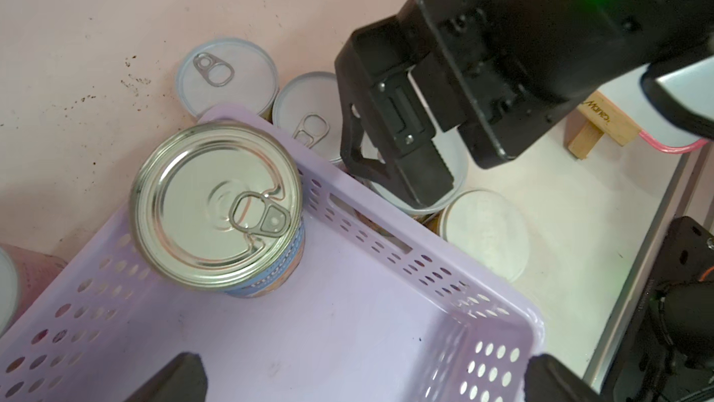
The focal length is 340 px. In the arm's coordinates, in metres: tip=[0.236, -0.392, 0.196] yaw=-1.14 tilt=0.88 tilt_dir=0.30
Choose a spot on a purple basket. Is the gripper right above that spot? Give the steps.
Purple basket: pixel (367, 368)
Going straight down, the gripper lands at: (328, 349)
Offset right in the picture ≈ 0.030 m
Offset up in the picture ≈ -0.014 m
Picture right, in the arm's axes = (cos(yaw), sin(yaw)) = (cos(-1.14), sin(-1.14)) = (0.418, -0.909)
Picture up, in the arm's axes = (-sin(yaw), cos(yaw)) = (0.909, 0.418)
Move = offset right × picture right + offset up × picture up = 0.030 × (0.418, -0.909) + (-0.014) × (0.909, 0.418) = (0.000, -0.033) m
Goal = tip + move = (0.236, -0.392) + (0.000, -0.033) = (0.236, -0.425) m
Length of the move = √(0.000² + (-0.033)²) = 0.033 m
Lined up (within 0.02 m)? 0.033 ≥ 0.02, so no
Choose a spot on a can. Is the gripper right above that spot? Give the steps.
Can: pixel (215, 197)
Going straight down, the gripper lands at: (328, 349)
Offset right in the picture ≈ -0.068 m
Offset up in the picture ≈ 0.072 m
Picture right, in the arm's axes = (cos(yaw), sin(yaw)) = (cos(-1.14), sin(-1.14)) = (0.418, -0.909)
Picture up, in the arm's axes = (-sin(yaw), cos(yaw)) = (0.909, 0.418)
Move = offset right × picture right + offset up × picture up = -0.068 × (0.418, -0.909) + 0.072 × (0.909, 0.418) = (0.037, 0.092) m
Goal = tip + move = (0.236, -0.392) + (0.037, 0.092) = (0.273, -0.300) m
Length of the move = √(0.037² + 0.092²) = 0.099 m
Lined up (within 0.02 m)? 0.099 ≥ 0.02, so no
